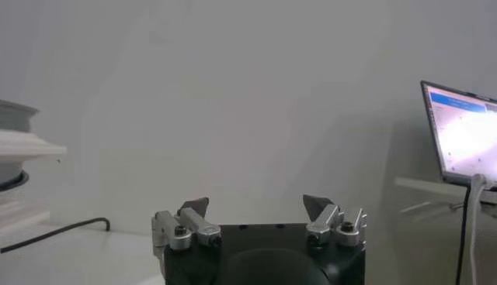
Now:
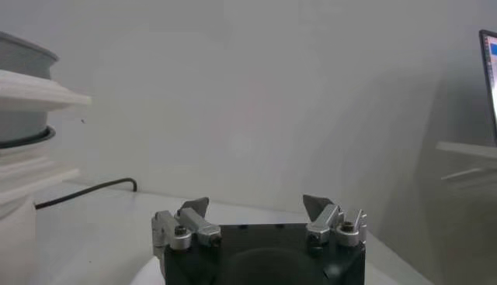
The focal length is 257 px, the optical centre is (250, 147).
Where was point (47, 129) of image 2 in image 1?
[21, 174]
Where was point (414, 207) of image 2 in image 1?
[381, 240]
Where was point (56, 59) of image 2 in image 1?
[35, 111]
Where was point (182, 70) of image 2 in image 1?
[159, 114]
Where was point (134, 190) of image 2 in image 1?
[107, 230]
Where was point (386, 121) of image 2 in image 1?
[349, 159]
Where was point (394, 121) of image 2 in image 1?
[356, 159]
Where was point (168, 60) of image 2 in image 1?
[146, 104]
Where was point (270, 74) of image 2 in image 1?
[241, 118]
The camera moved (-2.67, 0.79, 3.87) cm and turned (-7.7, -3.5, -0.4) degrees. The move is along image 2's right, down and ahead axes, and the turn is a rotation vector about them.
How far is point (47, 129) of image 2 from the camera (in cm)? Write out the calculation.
Match in image 1: (21, 174)
Lens distortion: small
Without the rotation = (21, 174) rotated by (7.7, 3.5, 0.4) degrees = (49, 137)
Disparity in y = 137 - 129 = 8 px, too small to triangulate
Depth by eye ~ 24.4 cm
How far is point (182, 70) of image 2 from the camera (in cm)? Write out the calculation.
Match in image 1: (159, 114)
Lens distortion: small
Without the rotation = (159, 114) rotated by (7.7, 3.5, 0.4) degrees = (175, 78)
Disparity in y = 78 - 70 = 8 px, too small to triangulate
Depth by eye ~ 53.3 cm
